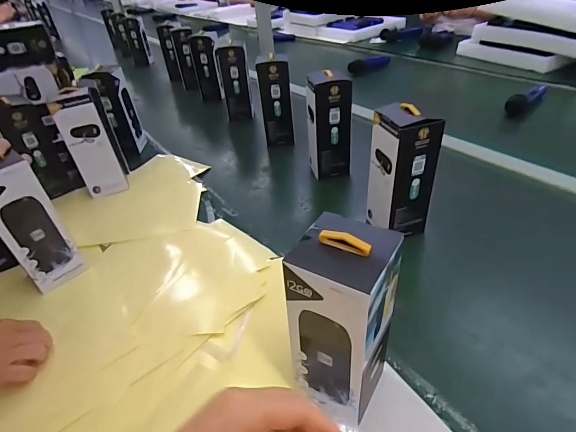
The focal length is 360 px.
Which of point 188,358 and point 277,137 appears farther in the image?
point 277,137

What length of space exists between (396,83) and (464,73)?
276 mm

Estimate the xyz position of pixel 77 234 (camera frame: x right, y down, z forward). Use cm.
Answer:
(-42.5, 3.7, 73.7)

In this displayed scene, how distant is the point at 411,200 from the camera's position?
570 millimetres

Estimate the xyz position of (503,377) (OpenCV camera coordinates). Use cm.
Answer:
(25.1, 18.8, 42.4)

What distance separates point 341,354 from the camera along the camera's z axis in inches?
12.34

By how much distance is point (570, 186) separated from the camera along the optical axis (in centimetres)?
72.1

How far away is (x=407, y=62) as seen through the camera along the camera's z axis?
1.49 meters

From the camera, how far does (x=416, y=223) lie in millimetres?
610

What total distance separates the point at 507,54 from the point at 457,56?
0.652 ft

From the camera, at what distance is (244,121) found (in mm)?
1114

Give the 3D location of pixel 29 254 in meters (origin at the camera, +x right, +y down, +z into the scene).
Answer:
(-0.374, 0.055, 0.527)

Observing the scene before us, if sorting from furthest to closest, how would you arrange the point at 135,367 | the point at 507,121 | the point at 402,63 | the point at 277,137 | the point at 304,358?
the point at 402,63, the point at 507,121, the point at 277,137, the point at 135,367, the point at 304,358

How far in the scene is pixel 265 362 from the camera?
17.26 inches

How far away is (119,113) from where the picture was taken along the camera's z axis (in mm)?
898

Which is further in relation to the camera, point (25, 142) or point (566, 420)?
point (25, 142)

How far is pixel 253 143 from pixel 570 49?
1.06 metres

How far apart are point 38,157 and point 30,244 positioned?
314 millimetres

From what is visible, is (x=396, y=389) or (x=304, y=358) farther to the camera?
(x=396, y=389)

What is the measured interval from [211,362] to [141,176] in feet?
1.82

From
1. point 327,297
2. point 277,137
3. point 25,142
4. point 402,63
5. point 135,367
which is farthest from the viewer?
point 402,63

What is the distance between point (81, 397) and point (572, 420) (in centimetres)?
52.4

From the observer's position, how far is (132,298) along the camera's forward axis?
0.53 meters
